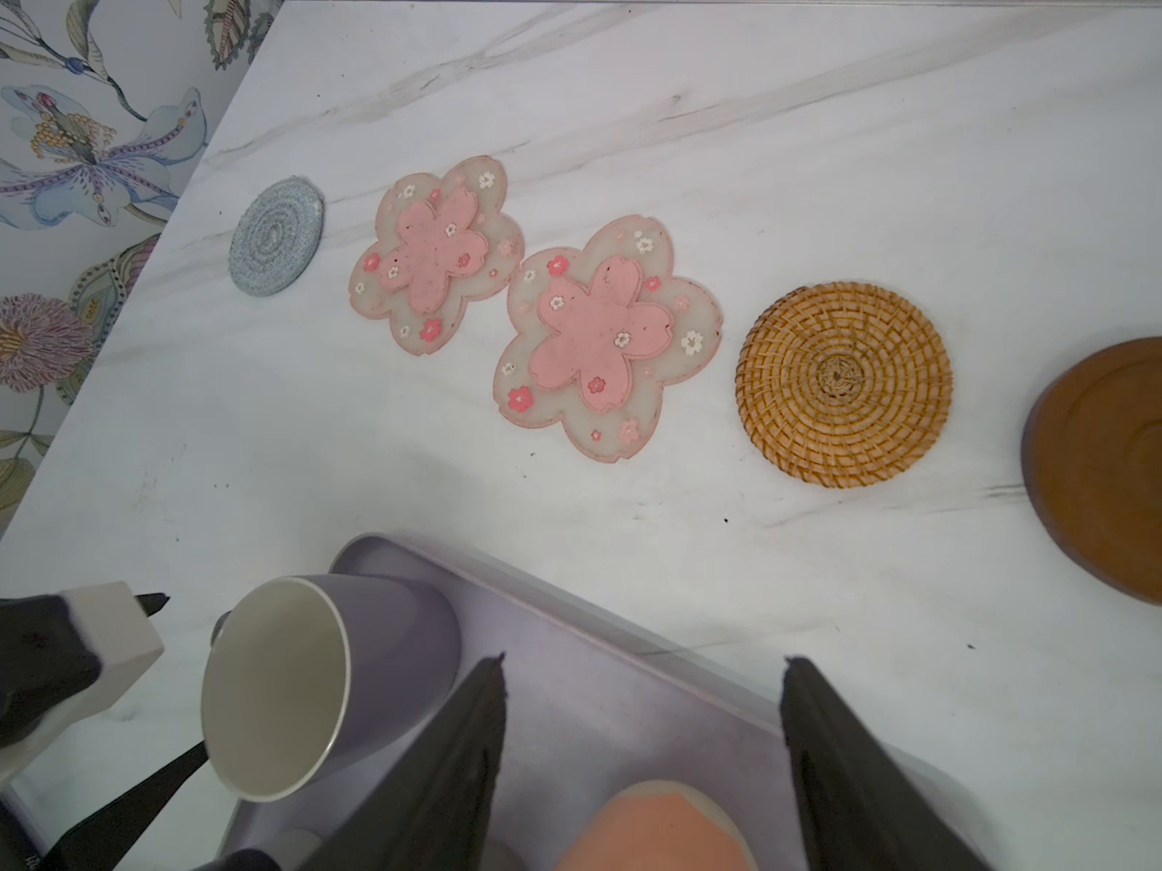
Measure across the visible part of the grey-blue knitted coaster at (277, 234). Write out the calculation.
Actual size ≈ 10.7 cm
Edges: (244, 292), (309, 183)
Apparent size = √((309 − 244)² + (292 − 183)²) = 127 px
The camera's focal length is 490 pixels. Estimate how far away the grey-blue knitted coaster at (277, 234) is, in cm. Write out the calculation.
Depth = focal length × actual size / apparent size = 490 × 10.7 / 127 = 41.3 cm
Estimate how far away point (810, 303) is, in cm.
27.5
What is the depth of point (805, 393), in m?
0.264
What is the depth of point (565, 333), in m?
0.324
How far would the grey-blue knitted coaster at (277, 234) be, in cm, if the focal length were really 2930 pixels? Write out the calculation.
Depth = focal length × actual size / apparent size = 2930 × 10.7 / 127 = 246.9 cm
